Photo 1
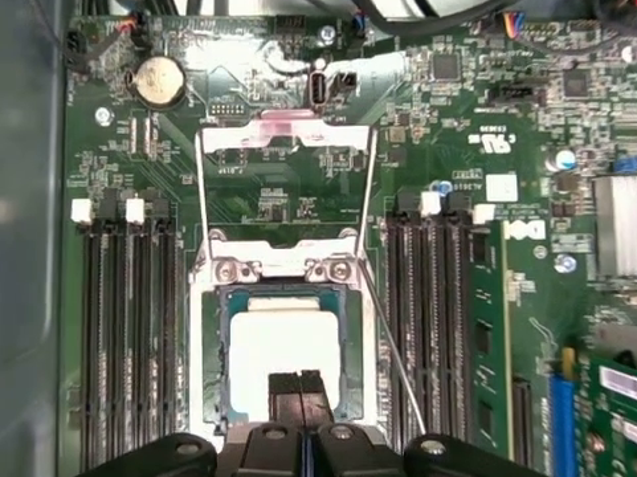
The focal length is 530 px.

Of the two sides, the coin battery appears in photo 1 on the left.
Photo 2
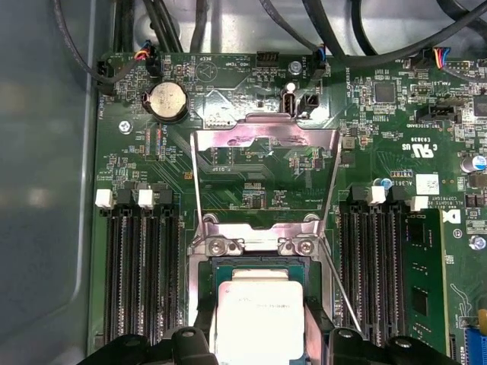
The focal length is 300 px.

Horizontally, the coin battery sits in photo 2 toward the left.
